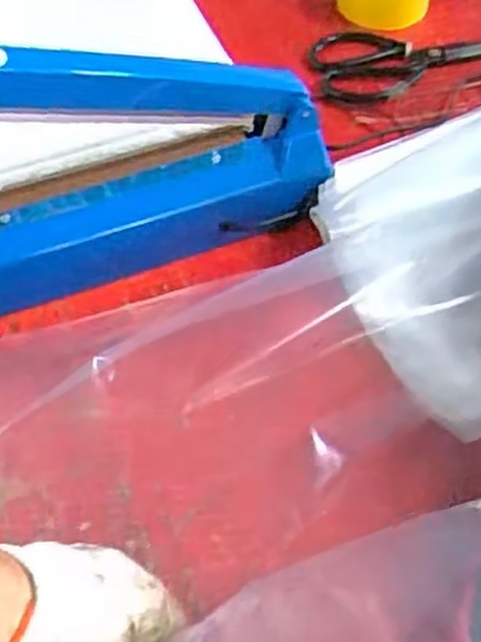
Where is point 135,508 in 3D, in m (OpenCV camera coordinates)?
(-0.073, 0.129, 0.566)

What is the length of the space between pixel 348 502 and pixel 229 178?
0.27 m

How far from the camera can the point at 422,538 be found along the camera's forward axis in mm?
499

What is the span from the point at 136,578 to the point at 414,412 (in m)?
0.22

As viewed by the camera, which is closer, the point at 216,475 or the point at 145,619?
the point at 145,619

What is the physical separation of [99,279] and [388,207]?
24.3 centimetres

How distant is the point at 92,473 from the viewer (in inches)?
22.78

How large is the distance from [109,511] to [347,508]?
0.535ft

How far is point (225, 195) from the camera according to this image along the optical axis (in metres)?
0.65

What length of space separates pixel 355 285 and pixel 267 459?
0.15 m

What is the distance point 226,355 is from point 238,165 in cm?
15.6

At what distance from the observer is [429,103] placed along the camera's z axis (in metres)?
0.79

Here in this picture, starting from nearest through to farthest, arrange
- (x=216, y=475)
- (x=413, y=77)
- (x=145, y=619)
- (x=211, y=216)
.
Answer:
1. (x=145, y=619)
2. (x=216, y=475)
3. (x=211, y=216)
4. (x=413, y=77)

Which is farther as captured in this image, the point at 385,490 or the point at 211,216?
the point at 211,216

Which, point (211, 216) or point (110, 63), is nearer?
point (110, 63)

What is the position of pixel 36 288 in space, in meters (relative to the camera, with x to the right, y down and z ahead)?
(-0.163, -0.026, 0.640)

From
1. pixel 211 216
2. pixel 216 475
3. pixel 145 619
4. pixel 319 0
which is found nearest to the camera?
pixel 145 619

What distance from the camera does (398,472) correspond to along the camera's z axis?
0.55 meters

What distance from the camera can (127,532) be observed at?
22.00 inches

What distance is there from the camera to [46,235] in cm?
61.3

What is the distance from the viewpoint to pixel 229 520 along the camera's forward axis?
1.830ft

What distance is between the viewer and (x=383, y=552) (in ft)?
1.62

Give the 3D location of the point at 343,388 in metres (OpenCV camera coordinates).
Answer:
(0.073, 0.047, 0.581)
